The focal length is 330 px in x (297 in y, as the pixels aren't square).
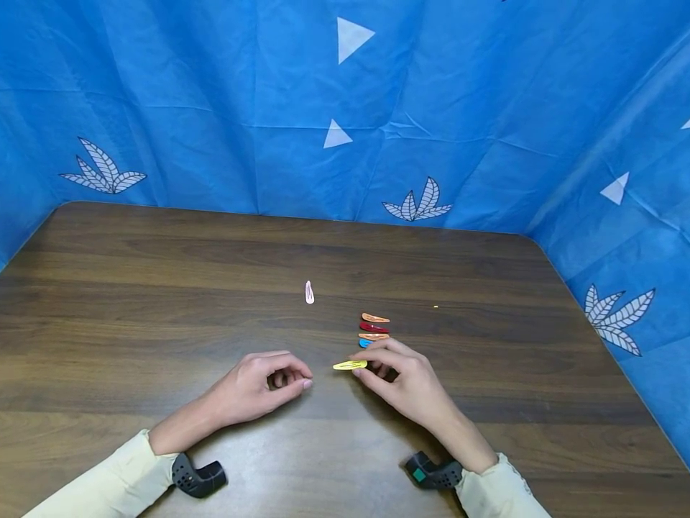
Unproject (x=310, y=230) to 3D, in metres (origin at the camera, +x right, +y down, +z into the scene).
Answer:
(-0.072, -0.065, 0.678)

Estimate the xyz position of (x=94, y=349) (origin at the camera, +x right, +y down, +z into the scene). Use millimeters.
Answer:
(-345, 138, 425)

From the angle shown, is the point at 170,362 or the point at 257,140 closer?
the point at 170,362

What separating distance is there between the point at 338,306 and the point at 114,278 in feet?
1.22

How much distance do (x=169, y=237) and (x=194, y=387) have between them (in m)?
0.32

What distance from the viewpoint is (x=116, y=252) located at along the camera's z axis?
543mm

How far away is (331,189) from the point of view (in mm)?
636

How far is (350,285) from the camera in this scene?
0.59 metres

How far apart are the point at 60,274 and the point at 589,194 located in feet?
3.07

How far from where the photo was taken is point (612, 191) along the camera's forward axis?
614mm

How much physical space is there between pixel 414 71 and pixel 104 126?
49.3 centimetres

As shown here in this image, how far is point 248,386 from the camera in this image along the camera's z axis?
375mm

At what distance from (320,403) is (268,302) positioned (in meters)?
0.19

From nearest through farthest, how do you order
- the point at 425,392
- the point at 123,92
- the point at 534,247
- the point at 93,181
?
the point at 425,392
the point at 123,92
the point at 93,181
the point at 534,247

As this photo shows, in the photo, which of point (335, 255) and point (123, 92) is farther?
point (335, 255)

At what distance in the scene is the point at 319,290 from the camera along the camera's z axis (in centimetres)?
56.9

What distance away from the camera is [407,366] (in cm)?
42.1

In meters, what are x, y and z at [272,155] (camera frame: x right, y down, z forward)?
(-0.123, -0.192, 0.547)

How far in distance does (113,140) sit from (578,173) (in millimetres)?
851

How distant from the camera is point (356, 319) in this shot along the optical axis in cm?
54.4

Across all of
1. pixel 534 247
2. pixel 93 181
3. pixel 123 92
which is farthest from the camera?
pixel 534 247

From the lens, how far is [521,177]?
2.184 feet
